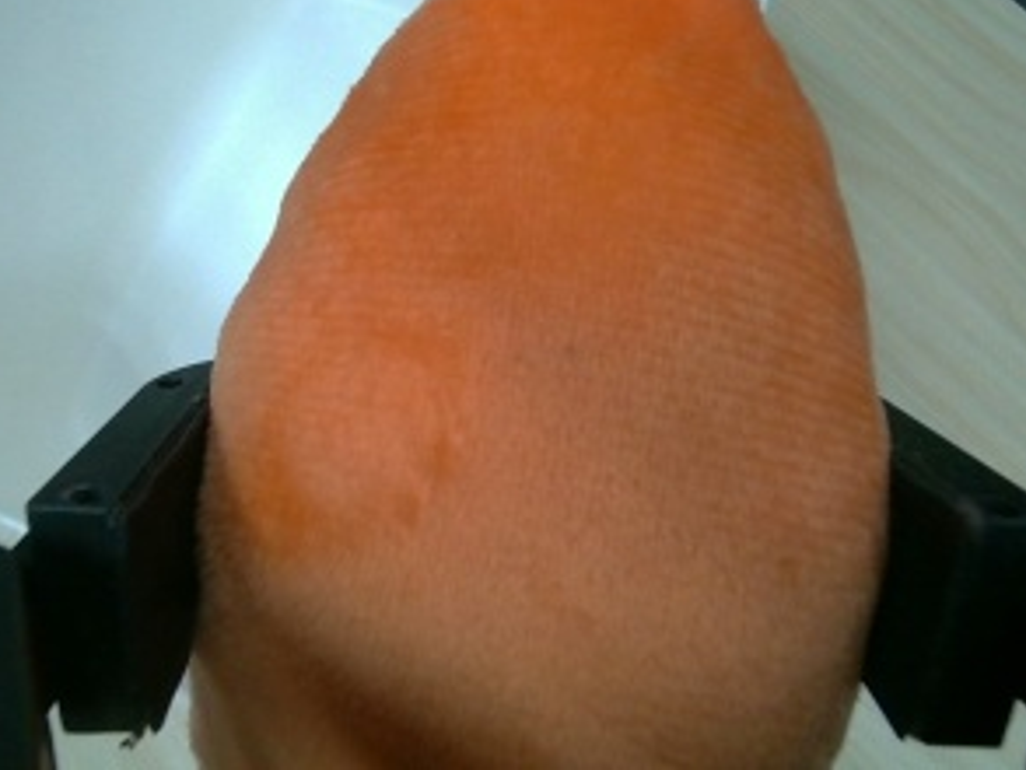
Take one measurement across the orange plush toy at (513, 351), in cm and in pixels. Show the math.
True span ≈ 6.4 cm
Opposite edges: (222, 351), (870, 351)
Apparent span = 870 - 222 = 648 px
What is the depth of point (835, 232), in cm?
7.3
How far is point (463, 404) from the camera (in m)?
0.067
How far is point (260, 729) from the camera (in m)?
0.075
